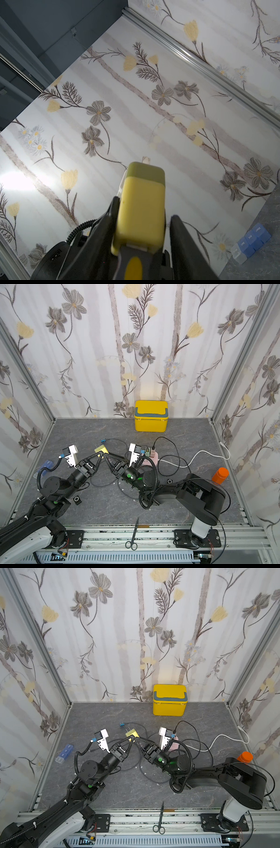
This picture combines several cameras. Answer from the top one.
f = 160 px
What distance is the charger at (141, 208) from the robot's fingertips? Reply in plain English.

Straight-line range from the fingertips to the charger at (141, 208): 1.6 centimeters.

